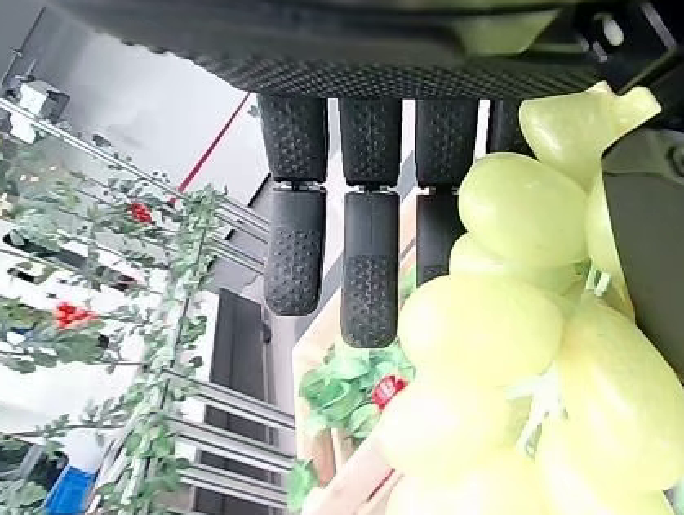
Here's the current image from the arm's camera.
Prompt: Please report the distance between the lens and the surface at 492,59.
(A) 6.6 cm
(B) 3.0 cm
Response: A

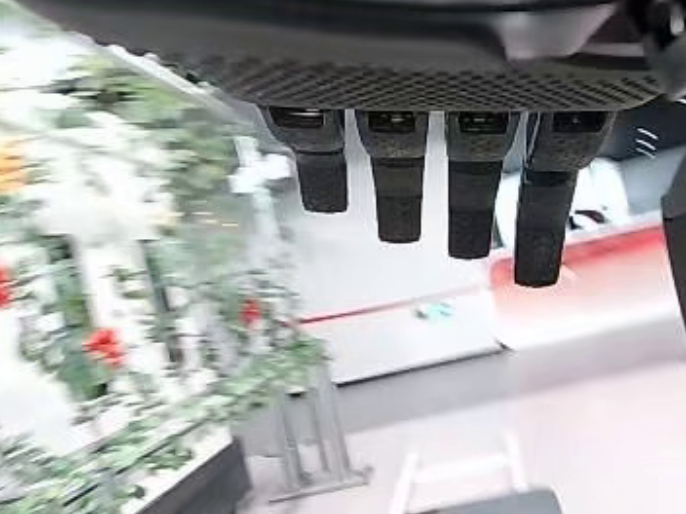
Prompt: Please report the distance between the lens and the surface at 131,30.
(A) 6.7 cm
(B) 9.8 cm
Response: A

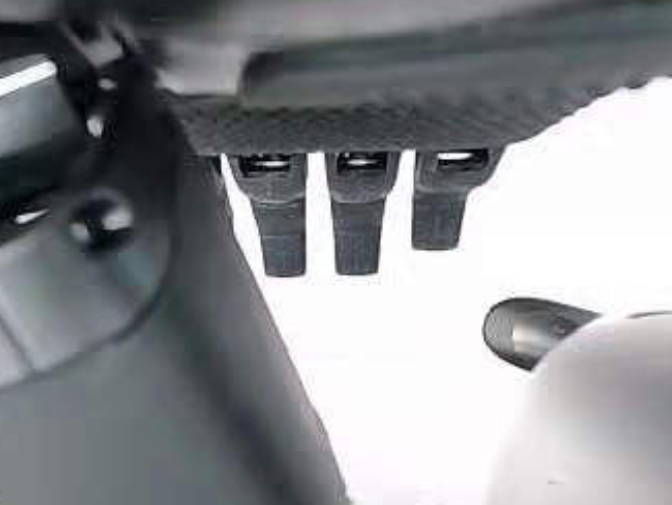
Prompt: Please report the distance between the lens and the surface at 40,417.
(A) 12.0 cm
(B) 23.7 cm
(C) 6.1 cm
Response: C

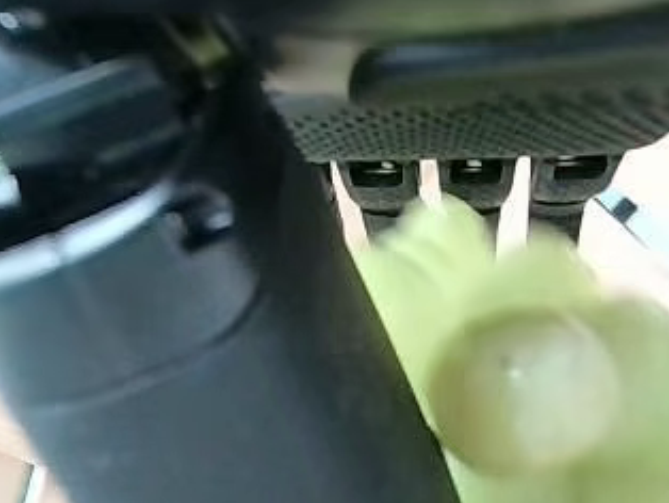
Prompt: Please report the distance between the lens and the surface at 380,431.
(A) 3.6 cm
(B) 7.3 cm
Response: B

